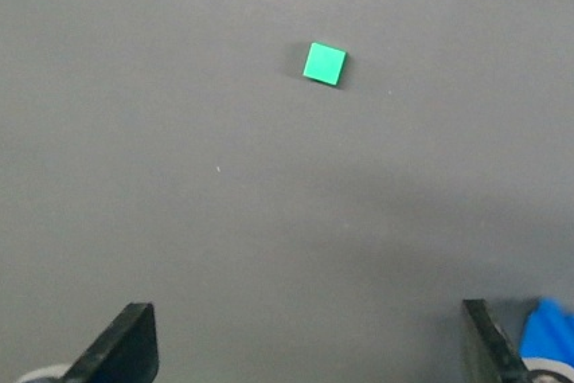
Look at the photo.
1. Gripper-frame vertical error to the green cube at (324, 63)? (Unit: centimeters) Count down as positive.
-10.6
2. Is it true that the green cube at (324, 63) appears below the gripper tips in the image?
no
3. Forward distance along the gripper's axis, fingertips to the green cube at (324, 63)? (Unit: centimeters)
38.1
